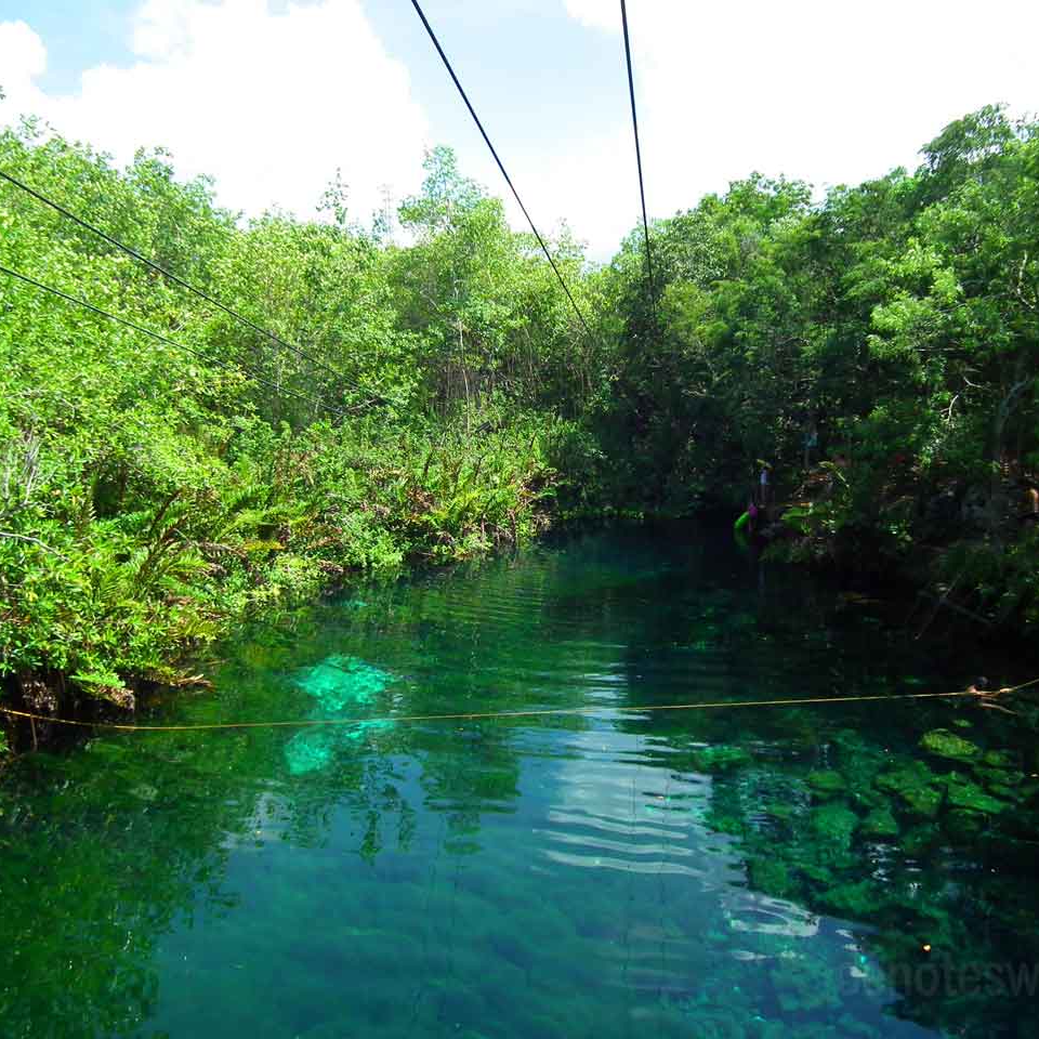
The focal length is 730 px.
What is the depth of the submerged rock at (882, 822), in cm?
589.1
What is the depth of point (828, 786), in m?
6.605
